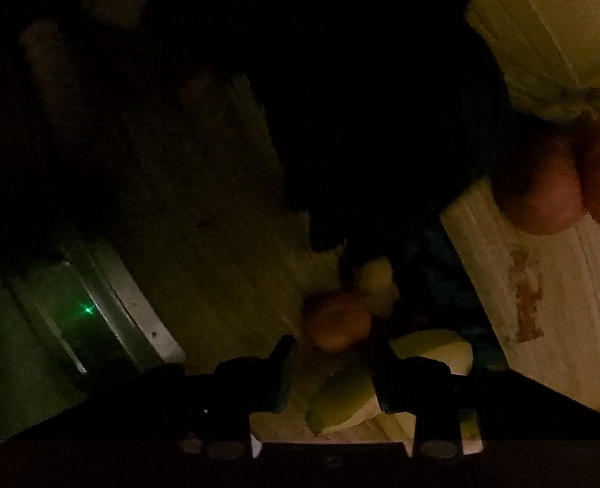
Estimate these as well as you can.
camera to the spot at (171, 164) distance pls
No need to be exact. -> 17 centimeters
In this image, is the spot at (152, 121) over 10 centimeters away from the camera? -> Yes
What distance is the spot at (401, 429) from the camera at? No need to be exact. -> 18 centimeters
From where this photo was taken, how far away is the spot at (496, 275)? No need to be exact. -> 18 centimeters
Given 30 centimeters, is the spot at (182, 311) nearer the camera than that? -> Yes
